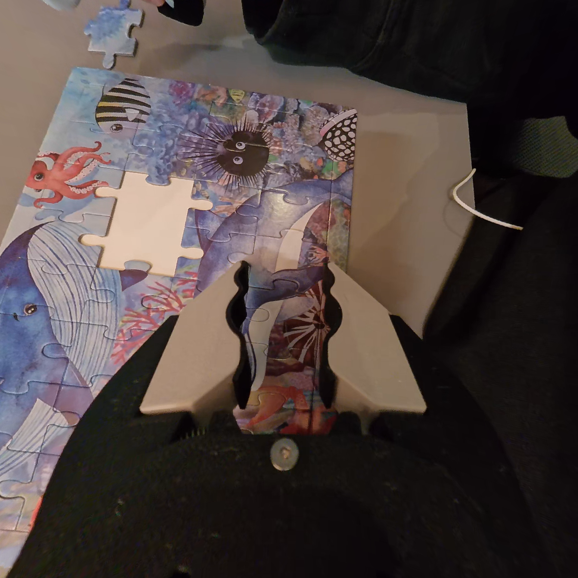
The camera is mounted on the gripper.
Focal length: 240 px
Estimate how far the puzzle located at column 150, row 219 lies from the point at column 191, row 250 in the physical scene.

About 3.6 centimetres.

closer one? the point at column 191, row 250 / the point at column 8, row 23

Looks like the point at column 191, row 250.

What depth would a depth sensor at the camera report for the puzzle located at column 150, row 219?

Around 16.0 centimetres.

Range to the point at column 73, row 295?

It's about 14.6 centimetres away.

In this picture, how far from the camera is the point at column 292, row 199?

16.8 centimetres, roughly.

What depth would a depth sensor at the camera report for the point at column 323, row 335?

It's 14.9 centimetres away.

